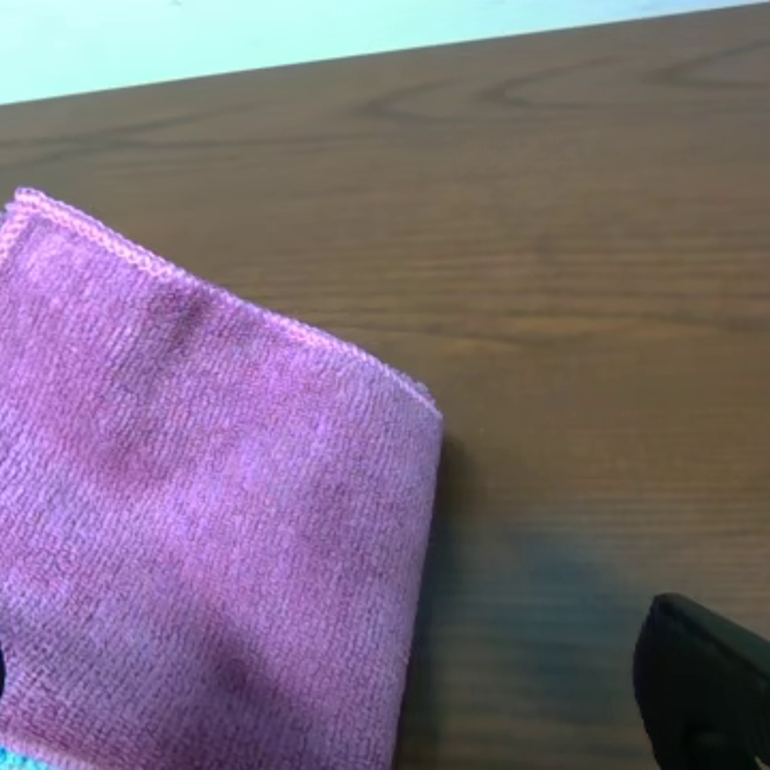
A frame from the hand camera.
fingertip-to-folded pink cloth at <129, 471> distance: 9 centimetres
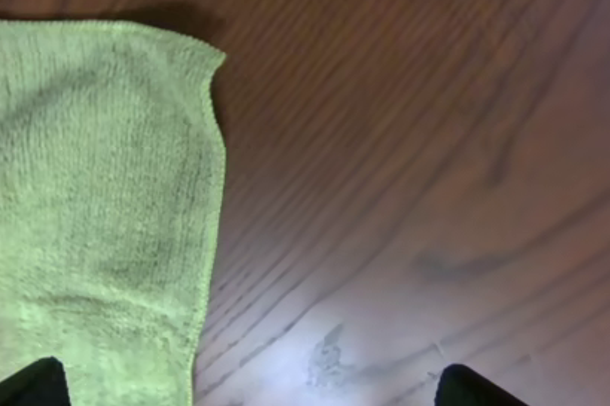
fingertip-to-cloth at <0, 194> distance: 19 centimetres
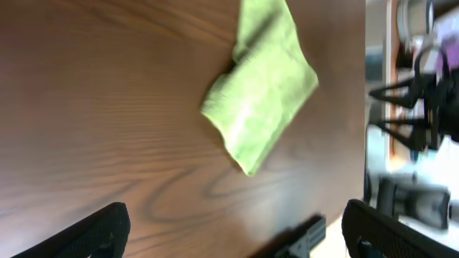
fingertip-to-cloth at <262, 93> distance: 35 centimetres
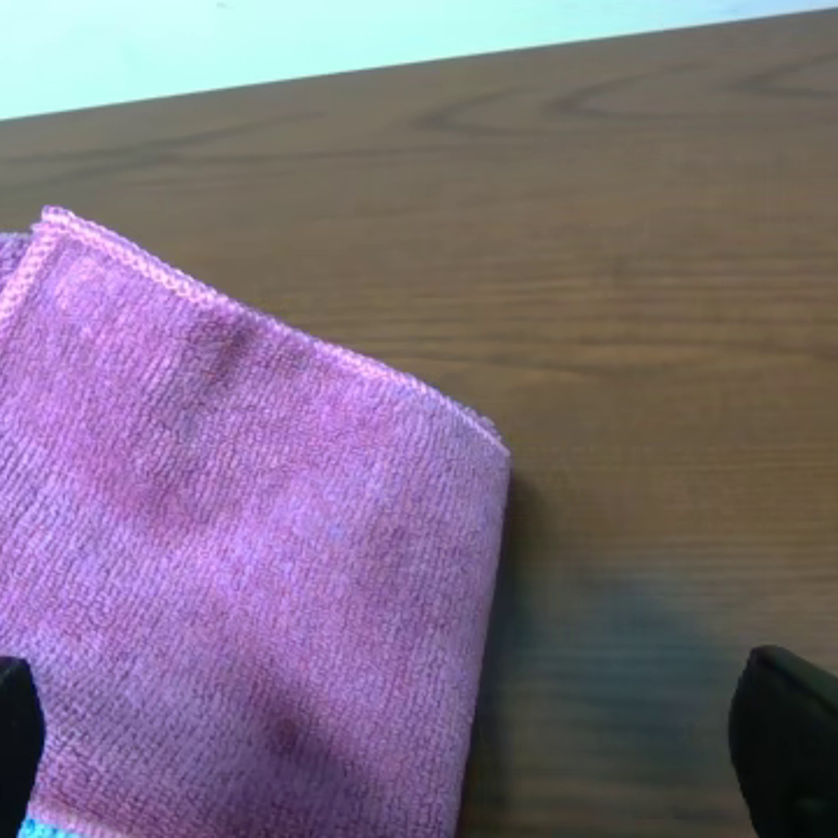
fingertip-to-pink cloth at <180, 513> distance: 9 centimetres
